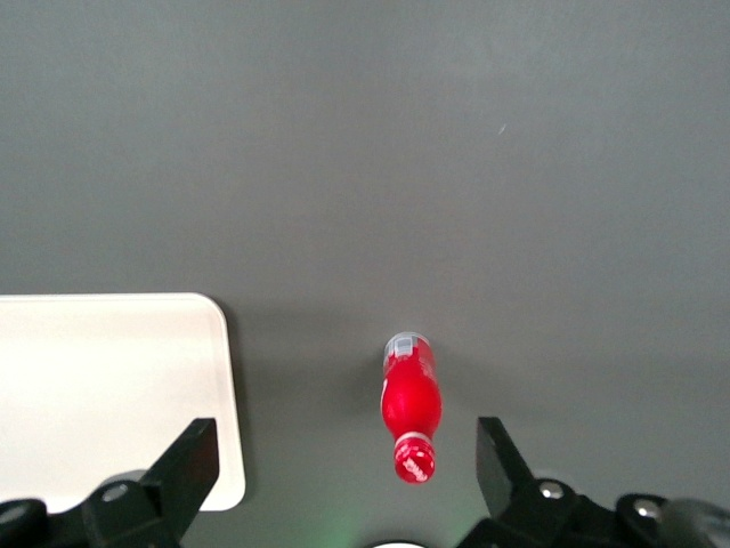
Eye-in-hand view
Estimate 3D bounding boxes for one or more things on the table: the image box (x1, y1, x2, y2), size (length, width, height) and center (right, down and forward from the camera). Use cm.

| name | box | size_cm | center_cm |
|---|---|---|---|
| red bottle | [381, 332, 441, 483] | [4.7, 4.4, 18.0] | [4.0, 9.6, 38.1] |

